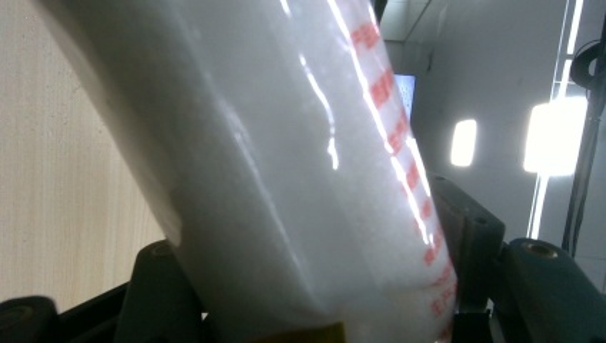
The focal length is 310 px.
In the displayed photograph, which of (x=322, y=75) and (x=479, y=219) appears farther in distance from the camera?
(x=479, y=219)

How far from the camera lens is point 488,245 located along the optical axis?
72 millimetres

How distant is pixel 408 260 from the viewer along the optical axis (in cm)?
6.4

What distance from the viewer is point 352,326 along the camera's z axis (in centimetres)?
6.0

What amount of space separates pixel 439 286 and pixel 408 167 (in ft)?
0.09

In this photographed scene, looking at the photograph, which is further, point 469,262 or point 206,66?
point 469,262

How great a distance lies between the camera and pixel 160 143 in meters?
0.05

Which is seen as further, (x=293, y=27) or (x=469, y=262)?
(x=469, y=262)

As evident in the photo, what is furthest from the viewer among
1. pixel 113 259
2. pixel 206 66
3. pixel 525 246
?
pixel 113 259

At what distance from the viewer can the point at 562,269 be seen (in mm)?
65

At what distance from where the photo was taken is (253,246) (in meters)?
0.06

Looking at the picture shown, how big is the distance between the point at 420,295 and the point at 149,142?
6.2cm

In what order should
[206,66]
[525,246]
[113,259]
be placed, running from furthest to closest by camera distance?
[113,259]
[525,246]
[206,66]

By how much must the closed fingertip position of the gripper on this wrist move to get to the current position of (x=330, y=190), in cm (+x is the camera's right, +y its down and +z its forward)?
(-0.4, -0.3, -5.5)

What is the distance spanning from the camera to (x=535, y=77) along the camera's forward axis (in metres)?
1.91

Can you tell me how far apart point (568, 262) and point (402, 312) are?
0.04 meters

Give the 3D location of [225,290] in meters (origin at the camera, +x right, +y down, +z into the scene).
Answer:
(-0.015, 0.024, 0.061)

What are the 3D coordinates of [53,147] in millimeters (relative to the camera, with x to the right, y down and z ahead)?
(-183, -17, 227)

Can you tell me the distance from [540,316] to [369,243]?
32 mm

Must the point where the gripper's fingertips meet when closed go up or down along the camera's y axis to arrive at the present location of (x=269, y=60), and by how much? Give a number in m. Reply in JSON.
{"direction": "up", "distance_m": 0.024}

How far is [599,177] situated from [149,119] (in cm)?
240.2

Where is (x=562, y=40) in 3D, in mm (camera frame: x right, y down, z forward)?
(1489, -748, 1768)

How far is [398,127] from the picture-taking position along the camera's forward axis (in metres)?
0.06

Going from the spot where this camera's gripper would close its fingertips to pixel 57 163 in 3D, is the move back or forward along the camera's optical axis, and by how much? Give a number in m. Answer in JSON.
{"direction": "forward", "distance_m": 0.118}

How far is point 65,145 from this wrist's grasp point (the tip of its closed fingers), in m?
0.23

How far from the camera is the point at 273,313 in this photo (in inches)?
2.38

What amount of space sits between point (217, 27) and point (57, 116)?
0.812 feet
